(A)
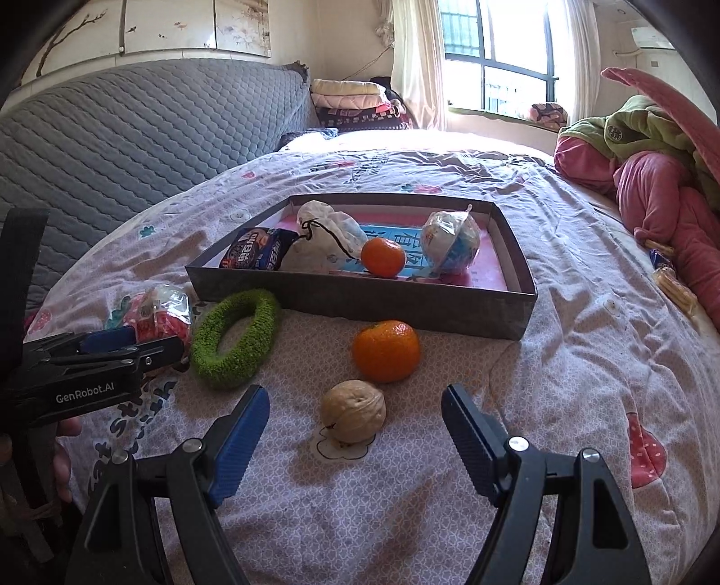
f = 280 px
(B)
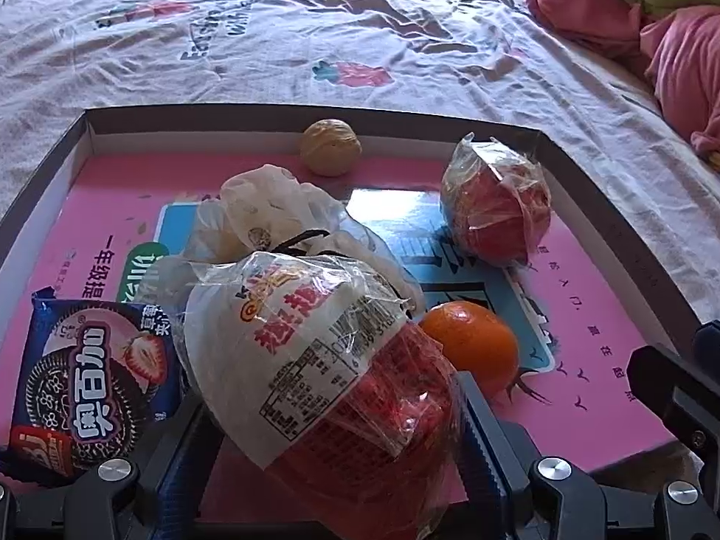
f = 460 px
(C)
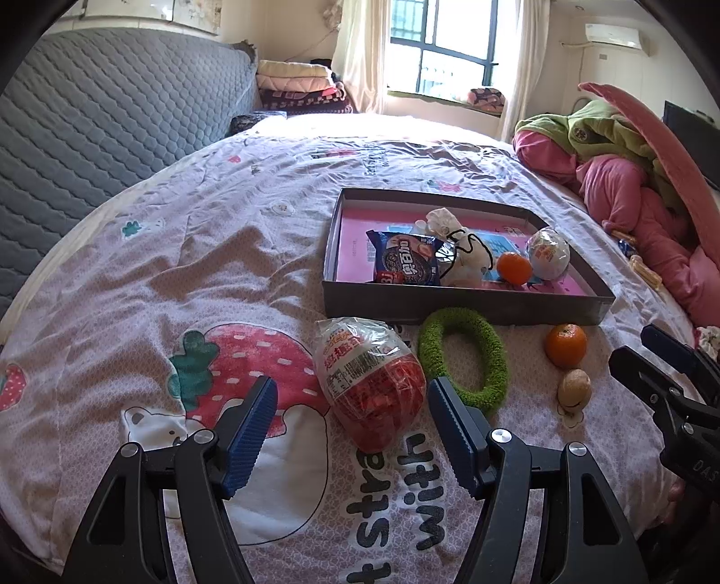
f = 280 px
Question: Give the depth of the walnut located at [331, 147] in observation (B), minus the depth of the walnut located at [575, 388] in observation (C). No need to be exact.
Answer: 0.09 metres

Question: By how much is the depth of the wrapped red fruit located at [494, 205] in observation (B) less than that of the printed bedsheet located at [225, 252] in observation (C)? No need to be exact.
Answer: 0.08 metres

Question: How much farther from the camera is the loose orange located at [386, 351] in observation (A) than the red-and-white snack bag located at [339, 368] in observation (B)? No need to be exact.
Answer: 0.06 metres

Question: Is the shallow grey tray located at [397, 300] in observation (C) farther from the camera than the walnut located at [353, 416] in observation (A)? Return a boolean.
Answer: True

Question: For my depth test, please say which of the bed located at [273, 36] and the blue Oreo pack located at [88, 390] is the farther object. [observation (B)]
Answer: The bed

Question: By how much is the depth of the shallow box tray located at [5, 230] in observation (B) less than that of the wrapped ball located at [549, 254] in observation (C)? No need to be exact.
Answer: 0.07 metres

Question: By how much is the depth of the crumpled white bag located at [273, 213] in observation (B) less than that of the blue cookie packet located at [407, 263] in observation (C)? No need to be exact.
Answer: 0.07 metres

